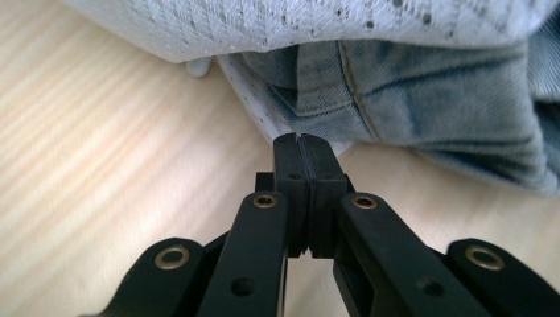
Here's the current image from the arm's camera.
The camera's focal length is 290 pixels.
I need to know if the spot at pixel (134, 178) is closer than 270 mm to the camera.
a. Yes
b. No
a
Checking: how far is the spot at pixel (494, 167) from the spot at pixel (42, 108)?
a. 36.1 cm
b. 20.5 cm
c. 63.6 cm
b
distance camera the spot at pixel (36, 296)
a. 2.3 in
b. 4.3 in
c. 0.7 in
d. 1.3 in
b
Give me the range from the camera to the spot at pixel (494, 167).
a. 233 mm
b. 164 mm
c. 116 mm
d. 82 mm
c
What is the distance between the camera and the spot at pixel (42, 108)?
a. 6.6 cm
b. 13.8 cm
b
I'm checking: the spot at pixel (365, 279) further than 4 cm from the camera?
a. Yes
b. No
a
